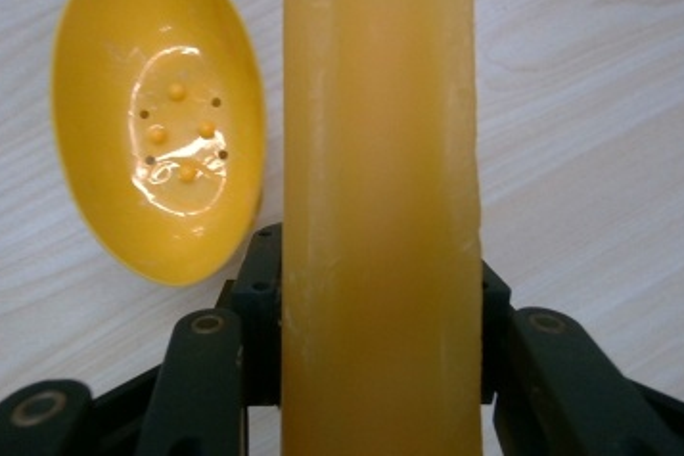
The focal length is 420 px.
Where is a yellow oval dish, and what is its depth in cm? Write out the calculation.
Location: (158, 102)
Edges: (58, 140), (263, 140)
Apparent span = 263 - 58 = 205 px
Real span ≈ 7.7 cm
Distance from the camera = focal length * real span / apparent span = 420 * 7.7 / 205 = 15.8 cm
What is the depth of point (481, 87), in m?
0.223
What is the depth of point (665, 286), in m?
0.229
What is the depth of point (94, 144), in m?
0.160
